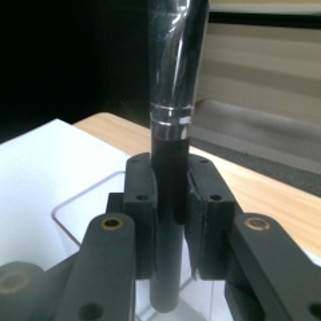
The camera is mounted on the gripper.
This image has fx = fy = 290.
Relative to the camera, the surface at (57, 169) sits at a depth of 39 cm.
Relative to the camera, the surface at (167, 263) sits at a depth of 10 cm.
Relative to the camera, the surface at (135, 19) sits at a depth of 99 cm.
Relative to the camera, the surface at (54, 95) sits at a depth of 84 cm.
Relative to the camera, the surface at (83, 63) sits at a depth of 88 cm.
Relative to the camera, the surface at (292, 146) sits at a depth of 154 cm.
